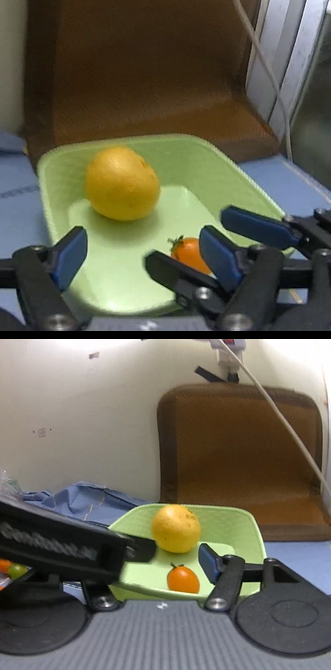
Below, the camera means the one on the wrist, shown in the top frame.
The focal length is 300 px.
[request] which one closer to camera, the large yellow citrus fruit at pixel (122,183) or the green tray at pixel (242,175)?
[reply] The large yellow citrus fruit is nearer.
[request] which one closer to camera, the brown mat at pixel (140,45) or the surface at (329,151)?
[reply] The brown mat at pixel (140,45) is nearer.
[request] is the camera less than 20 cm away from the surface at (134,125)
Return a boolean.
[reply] False
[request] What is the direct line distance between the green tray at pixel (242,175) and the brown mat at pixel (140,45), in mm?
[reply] Around 220 mm.
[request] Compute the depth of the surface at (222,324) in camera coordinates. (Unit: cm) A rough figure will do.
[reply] I'd estimate 6 cm.
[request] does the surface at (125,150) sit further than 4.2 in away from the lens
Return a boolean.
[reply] True
